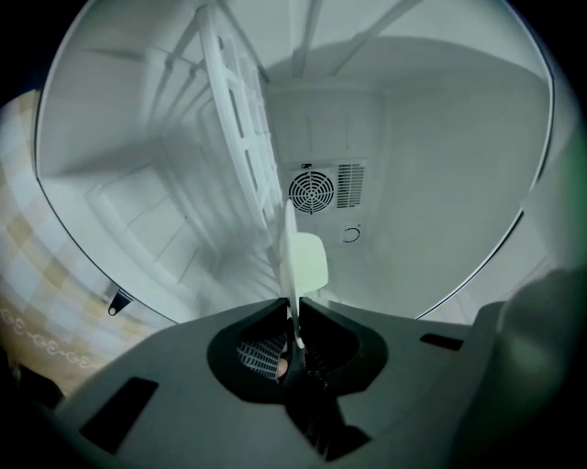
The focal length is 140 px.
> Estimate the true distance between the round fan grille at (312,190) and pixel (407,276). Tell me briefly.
It's about 8.7 inches.
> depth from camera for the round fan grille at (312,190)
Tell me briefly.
9.1 inches or so.
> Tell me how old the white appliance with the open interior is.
I can't tell its age from the photo.
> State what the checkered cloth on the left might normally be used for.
Covering a surface, such as a table
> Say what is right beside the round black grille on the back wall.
A rectangular slotted vent is right beside the round black grille, on its right.
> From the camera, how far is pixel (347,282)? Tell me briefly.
10.8 inches from the camera.
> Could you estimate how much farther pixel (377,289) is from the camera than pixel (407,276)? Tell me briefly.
Approximately 2.3 inches.
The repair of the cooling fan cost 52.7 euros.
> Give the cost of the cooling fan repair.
52.7 euros
